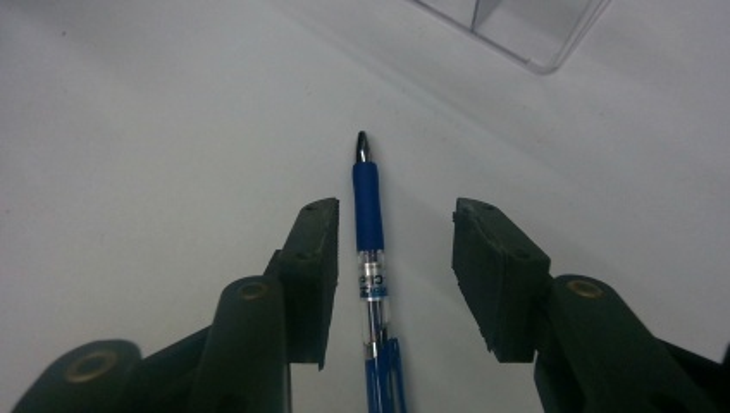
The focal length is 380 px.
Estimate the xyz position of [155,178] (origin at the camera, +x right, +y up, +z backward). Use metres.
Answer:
(-0.108, 0.014, -0.193)

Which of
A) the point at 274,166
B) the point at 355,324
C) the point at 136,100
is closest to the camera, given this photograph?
the point at 355,324

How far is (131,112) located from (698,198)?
27.3 cm

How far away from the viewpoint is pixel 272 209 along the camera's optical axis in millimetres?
178

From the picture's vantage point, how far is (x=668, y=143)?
0.510ft

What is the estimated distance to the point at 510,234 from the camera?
81 millimetres

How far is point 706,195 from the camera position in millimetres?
149

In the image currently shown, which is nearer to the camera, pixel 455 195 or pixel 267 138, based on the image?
pixel 455 195

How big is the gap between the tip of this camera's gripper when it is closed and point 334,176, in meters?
0.071

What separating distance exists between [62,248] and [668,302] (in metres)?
0.279

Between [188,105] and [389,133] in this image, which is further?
[188,105]

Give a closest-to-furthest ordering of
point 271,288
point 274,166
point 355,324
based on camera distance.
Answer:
point 271,288 < point 355,324 < point 274,166

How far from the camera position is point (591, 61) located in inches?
6.62

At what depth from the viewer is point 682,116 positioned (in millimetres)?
157

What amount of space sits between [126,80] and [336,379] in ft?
0.648

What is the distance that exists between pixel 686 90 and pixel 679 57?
0.051ft

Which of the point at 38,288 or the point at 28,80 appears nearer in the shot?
the point at 38,288

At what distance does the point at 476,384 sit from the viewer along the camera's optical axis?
148 mm

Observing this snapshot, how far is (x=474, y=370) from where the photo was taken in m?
0.149

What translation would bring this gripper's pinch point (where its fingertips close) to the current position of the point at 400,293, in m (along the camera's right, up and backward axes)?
(0.007, -0.031, -0.048)

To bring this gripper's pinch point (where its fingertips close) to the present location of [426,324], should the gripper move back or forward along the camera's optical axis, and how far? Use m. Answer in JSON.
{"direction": "forward", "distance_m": 0.043}

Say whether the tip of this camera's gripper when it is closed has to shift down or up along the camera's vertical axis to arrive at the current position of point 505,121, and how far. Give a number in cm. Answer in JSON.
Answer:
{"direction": "up", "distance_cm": 4.5}

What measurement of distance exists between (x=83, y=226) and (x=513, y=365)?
0.712 feet

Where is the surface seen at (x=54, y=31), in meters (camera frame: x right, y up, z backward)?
(-0.190, 0.107, -0.228)

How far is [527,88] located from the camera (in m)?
0.171

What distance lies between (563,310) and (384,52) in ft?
0.517

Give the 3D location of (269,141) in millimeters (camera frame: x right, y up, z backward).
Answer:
(-47, 32, -186)
